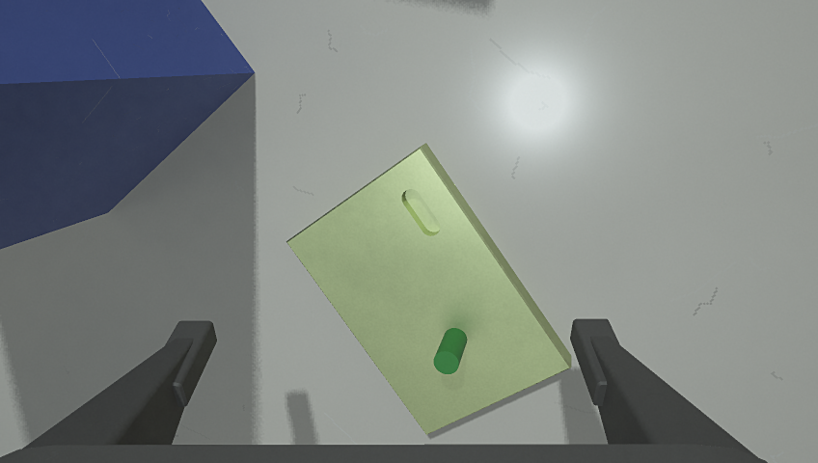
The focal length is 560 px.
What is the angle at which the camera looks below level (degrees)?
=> 68 degrees
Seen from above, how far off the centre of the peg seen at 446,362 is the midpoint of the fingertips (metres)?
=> 0.02 m
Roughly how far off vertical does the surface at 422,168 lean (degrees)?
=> 90 degrees
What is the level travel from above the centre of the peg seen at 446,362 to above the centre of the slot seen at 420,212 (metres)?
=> 0.04 m
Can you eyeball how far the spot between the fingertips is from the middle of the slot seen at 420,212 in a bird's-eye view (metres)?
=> 0.02 m
